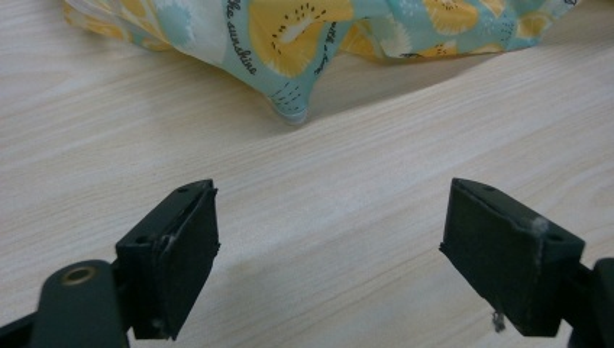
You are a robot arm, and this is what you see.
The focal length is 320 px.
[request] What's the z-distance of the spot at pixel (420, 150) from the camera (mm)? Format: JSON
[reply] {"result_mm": 155}
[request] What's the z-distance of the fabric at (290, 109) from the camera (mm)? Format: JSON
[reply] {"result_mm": 148}
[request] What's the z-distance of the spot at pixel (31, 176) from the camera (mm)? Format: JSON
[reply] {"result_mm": 137}
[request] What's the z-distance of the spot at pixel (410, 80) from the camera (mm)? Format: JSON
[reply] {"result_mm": 178}
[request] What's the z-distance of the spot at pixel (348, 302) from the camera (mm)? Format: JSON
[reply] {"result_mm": 119}
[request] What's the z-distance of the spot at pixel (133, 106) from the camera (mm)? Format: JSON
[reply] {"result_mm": 159}
